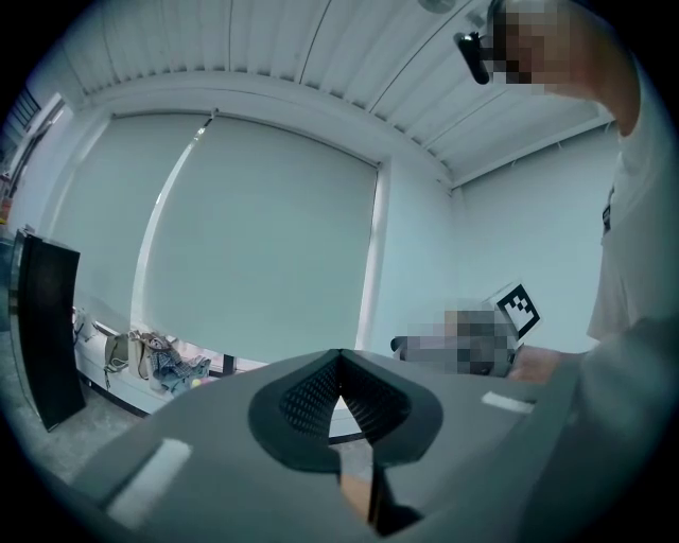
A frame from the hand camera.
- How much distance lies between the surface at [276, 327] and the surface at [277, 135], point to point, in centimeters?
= 165.0
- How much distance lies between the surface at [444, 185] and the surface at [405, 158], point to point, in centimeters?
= 65.3
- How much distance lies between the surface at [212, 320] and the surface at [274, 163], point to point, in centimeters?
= 129.1
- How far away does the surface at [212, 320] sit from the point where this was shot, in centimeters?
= 89.6
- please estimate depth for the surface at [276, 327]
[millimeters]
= 1036
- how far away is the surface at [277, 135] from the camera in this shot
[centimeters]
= 115.8
